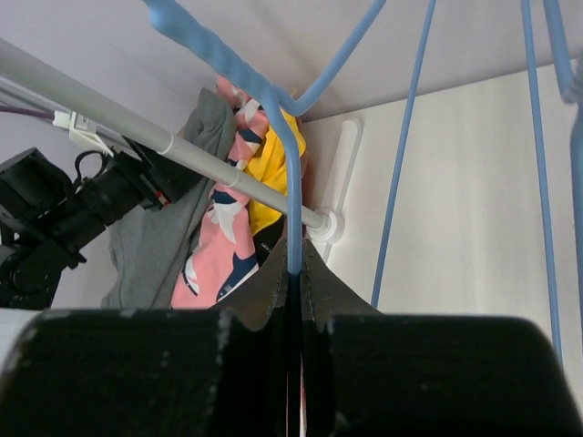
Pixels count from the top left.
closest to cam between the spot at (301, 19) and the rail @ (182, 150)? the rail @ (182, 150)
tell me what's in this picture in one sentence a black gripper is up close to thin blue rods that look like a hanger, with a pale pole, some colorful fabric and a black mechanical device behind.
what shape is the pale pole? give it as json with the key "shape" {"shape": "long straight cylinder"}
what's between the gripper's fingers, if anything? a thin blue rod, maybe part of a hanger
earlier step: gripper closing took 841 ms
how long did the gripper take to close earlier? 841 ms
